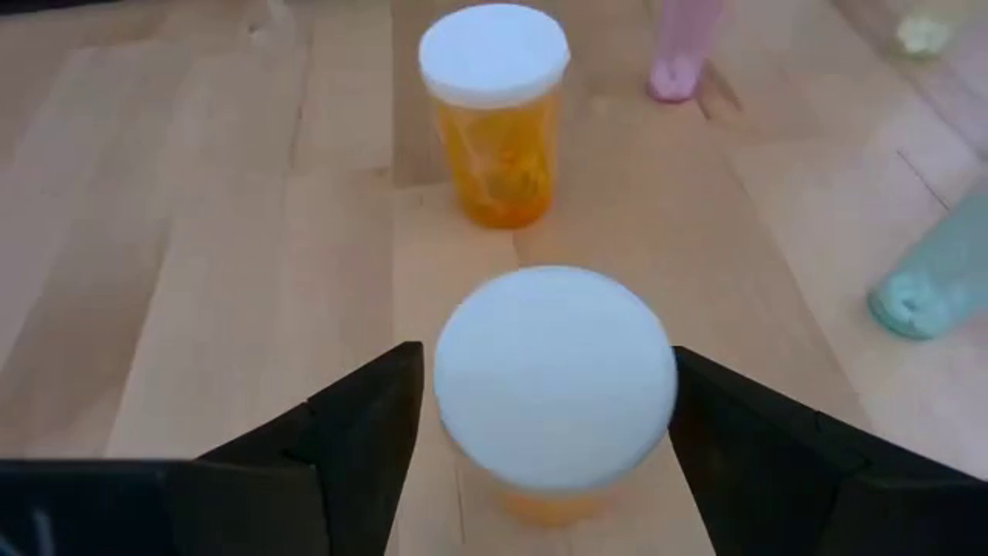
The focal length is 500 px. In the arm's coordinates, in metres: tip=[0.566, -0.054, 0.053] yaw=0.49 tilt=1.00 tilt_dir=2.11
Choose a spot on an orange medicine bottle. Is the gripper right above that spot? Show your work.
Orange medicine bottle: pixel (551, 385)
Where the gripper would land: (544, 370)
Offset right in the picture ≈ 0.001 m
Offset up in the picture ≈ -0.012 m
Picture right, in the arm's axes = (cos(yaw), sin(yaw)) = (cos(0.49), sin(0.49)) = (0.882, 0.471)
Picture up, in the arm's axes = (-sin(yaw), cos(yaw)) = (-0.471, 0.882)
Move = offset right · picture right + offset up · picture up = 0.001 · (0.882, 0.471) + (-0.012) · (-0.471, 0.882) = (0.007, -0.010) m
Goal = tip + move = (0.566, -0.054) + (0.007, -0.010) = (0.573, -0.064) m
Distance to move = √(0.007² + (-0.010)²) = 0.012 m
Lined up (within 0.02 m)? 0.012 < 0.02, so yes
